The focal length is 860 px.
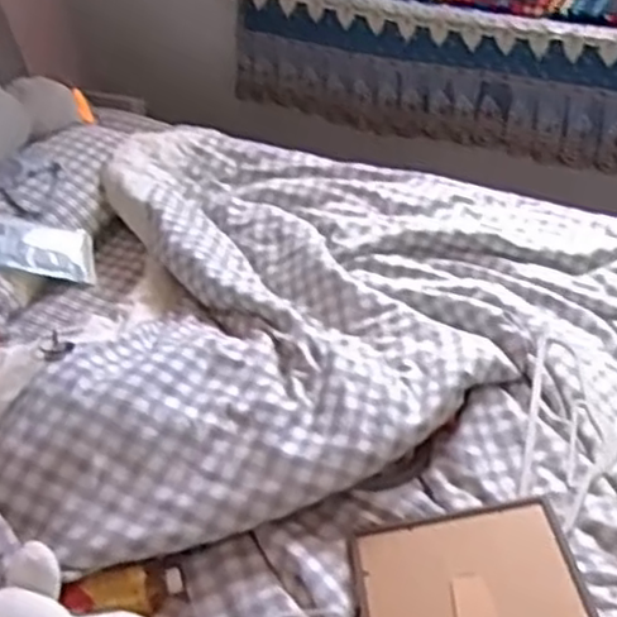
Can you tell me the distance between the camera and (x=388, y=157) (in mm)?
2272

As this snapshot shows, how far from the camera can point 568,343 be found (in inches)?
55.92

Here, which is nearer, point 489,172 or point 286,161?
point 286,161

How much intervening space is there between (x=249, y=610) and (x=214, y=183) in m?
1.042

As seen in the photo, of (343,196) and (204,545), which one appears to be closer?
(204,545)

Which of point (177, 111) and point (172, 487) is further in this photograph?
point (177, 111)

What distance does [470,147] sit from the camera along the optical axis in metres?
2.138

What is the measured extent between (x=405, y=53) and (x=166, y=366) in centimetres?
114.2

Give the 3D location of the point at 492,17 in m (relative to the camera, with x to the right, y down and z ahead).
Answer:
(0.416, -0.658, 1.935)

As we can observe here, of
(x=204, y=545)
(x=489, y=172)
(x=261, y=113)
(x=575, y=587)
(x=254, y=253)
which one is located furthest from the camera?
(x=261, y=113)

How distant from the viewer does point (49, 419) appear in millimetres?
1187

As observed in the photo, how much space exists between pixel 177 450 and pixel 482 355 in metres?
0.482

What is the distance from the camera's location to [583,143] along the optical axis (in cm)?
199.2

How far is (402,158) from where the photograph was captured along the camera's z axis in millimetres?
2252

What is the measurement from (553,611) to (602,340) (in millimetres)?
576

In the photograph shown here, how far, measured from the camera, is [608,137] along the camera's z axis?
1954 millimetres

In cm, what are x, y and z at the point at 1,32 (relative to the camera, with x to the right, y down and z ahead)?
(-74.0, -66.7, 209.1)

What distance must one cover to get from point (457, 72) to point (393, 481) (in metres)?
1.178

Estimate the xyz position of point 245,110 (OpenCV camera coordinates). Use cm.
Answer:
(-17.8, -56.5, 245.8)

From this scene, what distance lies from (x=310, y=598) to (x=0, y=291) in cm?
82.5

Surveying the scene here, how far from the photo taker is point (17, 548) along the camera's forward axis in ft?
3.620

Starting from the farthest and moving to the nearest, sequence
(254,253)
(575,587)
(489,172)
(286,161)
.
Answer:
(489,172), (286,161), (254,253), (575,587)

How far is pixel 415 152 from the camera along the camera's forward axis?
2223 millimetres
